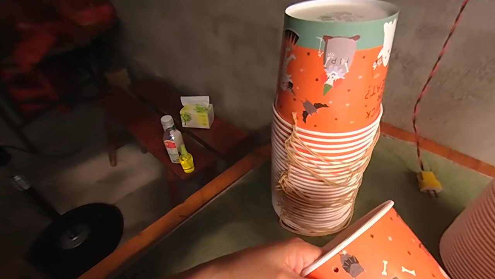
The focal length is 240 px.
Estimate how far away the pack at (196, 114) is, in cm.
110.0
